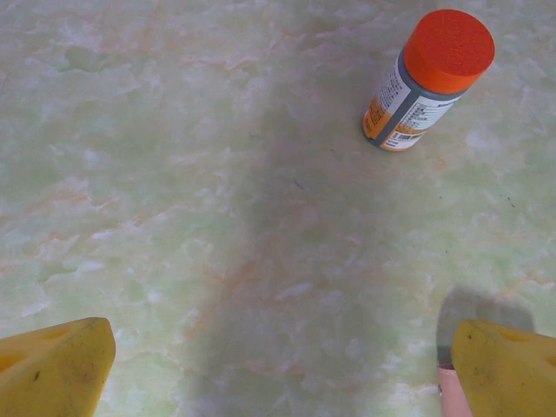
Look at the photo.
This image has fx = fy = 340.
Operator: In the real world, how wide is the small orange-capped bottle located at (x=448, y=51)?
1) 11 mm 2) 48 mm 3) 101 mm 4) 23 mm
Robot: 2
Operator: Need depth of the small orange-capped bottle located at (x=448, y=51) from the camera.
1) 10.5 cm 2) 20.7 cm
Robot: 2
